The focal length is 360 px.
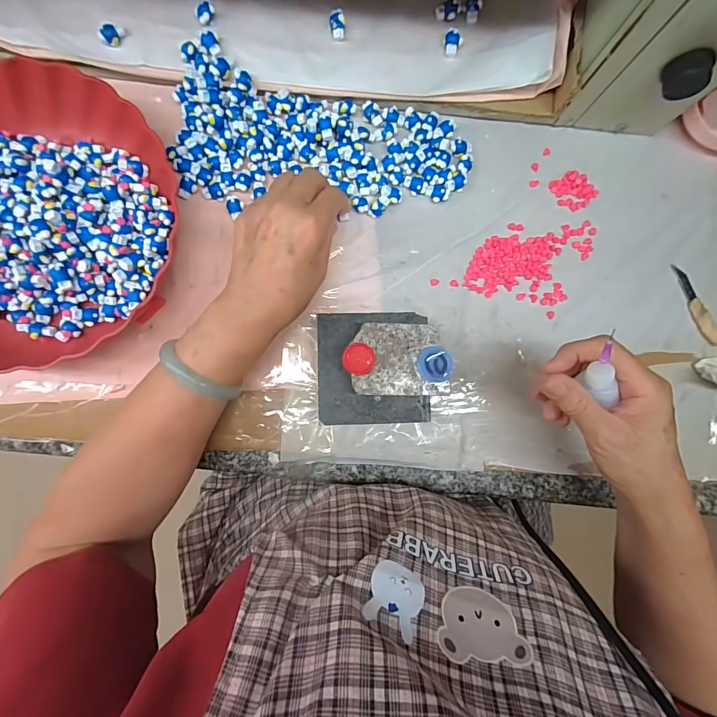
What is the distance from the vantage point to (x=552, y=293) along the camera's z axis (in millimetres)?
347

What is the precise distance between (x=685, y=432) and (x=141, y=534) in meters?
0.501

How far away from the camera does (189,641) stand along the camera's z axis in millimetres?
190

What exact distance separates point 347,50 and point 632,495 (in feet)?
1.430

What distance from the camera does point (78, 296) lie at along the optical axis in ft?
1.051

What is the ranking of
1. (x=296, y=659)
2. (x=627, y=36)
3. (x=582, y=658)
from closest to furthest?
(x=296, y=659) → (x=582, y=658) → (x=627, y=36)

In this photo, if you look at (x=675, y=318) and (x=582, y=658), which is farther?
(x=675, y=318)

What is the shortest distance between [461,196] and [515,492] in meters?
0.287

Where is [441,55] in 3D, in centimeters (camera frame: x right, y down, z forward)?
(7.6, -27.9, 33.6)

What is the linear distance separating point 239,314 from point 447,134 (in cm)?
26.3

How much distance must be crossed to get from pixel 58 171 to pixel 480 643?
0.446 meters

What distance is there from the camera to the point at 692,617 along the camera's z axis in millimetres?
267

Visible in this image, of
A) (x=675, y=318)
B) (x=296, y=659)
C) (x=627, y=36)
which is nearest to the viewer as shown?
(x=296, y=659)

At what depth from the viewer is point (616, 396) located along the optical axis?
252 millimetres

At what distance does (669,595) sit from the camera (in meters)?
0.270

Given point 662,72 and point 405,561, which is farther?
point 662,72

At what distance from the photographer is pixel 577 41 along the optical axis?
31.1 centimetres

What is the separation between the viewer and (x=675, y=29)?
0.832 ft

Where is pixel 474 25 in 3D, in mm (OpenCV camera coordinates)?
(108, -310, 339)

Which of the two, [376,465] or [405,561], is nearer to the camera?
[405,561]

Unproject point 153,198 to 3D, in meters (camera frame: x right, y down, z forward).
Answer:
(-0.174, -0.137, 0.310)

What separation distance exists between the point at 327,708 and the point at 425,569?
9.1cm

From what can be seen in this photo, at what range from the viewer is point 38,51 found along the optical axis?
32.2 cm
